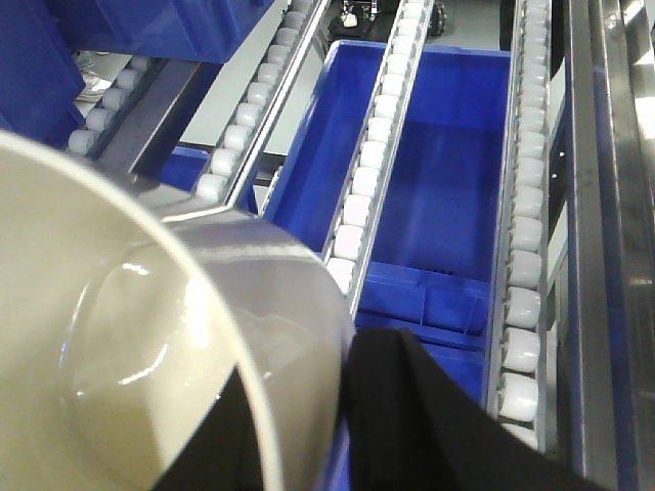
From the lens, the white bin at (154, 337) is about 16 centimetres away.
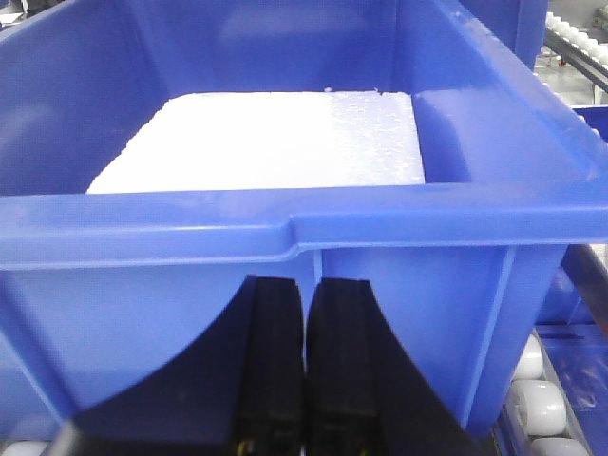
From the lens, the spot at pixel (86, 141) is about 42 centimetres away.
